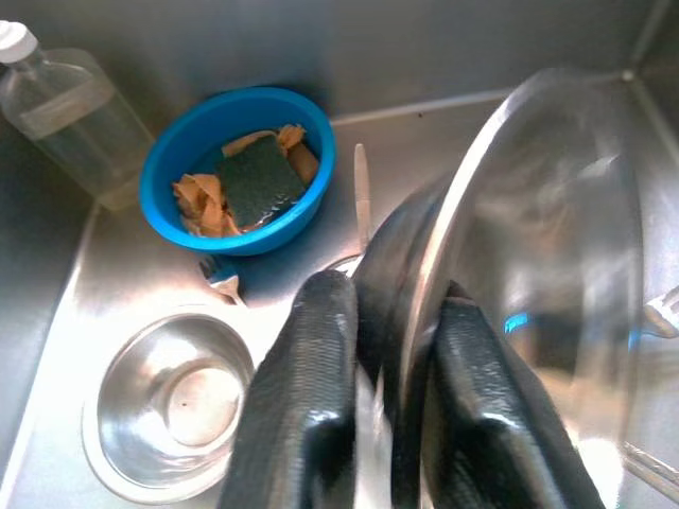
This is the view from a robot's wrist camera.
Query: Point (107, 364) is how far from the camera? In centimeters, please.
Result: Approximately 27.6 centimeters.
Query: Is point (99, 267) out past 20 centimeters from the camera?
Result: Yes.
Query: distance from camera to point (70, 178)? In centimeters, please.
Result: Looks like 37.4 centimeters.
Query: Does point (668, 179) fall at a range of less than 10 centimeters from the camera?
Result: No.
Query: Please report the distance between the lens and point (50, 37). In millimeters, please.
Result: Estimated at 322 millimeters.
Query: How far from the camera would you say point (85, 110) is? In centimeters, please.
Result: About 33.0 centimeters from the camera.
